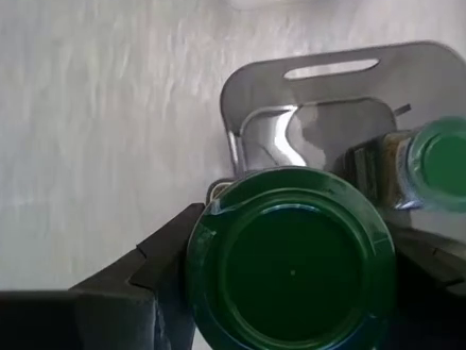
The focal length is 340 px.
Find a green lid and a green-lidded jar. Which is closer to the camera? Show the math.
Green lid: pixel (455, 173), depth ≈ 15.6 cm
Green-lidded jar: pixel (291, 266), depth ≈ 7.2 cm
Comparison: 7.2 < 15.6
Answer: green-lidded jar
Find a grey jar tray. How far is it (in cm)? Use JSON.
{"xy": [312, 104], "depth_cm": 27.0}
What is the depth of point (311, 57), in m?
0.19
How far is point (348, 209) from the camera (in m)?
0.07
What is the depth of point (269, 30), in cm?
28.1
